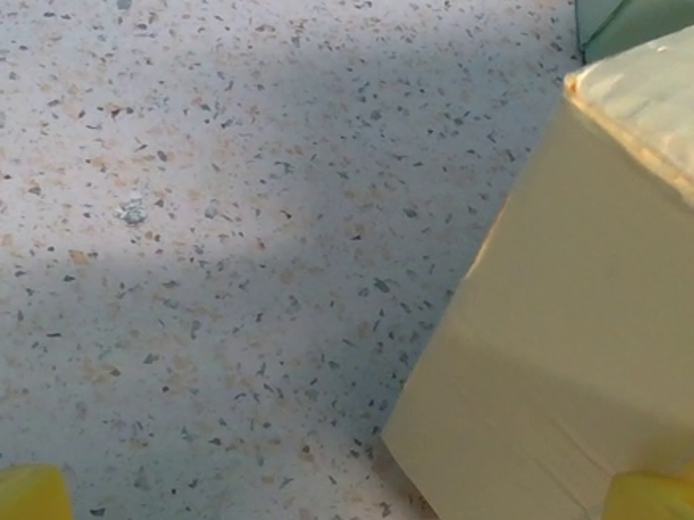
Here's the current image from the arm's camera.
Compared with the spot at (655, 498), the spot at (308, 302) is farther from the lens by 0.092 metres.
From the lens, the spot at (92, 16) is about 0.186 metres away.
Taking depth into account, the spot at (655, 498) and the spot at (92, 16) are 0.190 metres apart.
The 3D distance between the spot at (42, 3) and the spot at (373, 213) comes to 0.118 metres.
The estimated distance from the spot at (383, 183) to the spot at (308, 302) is 0.047 metres.
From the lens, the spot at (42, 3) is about 0.183 metres away.
